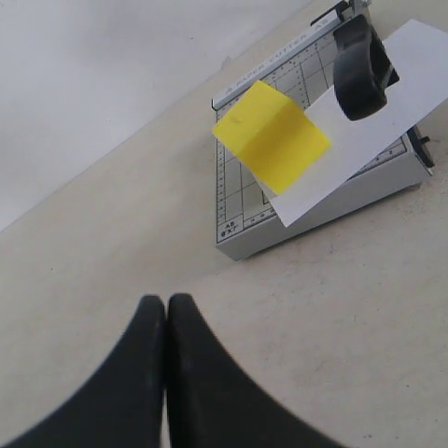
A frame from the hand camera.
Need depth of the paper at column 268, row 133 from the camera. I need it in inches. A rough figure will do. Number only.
14
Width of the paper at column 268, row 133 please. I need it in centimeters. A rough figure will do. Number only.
8
